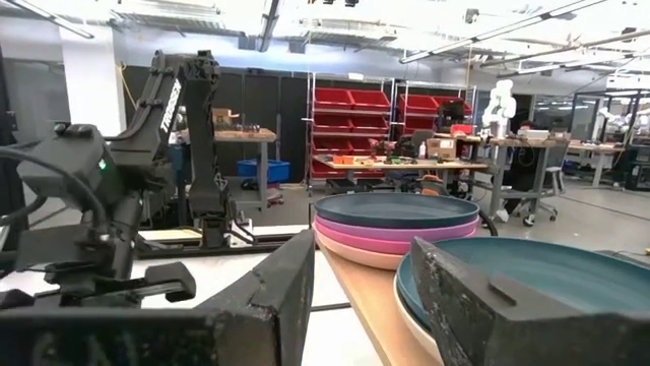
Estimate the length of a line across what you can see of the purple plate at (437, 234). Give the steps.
Real size ≈ 15.2 cm
Edge pixels: (326, 227), (474, 230)
Apparent size = √((474 - 326)² + (230 - 227)²) = 148 px
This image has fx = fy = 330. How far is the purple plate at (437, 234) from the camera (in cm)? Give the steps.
Distance = focal length · real size / apparent size = 330 · 15.2 / 148 = 33.9 cm
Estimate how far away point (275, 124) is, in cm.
375.2
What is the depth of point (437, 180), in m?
3.095
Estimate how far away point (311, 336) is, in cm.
45.9
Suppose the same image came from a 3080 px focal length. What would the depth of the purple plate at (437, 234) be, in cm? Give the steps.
Distance = focal length · real size / apparent size = 3080 · 15.2 / 148 = 316.3 cm
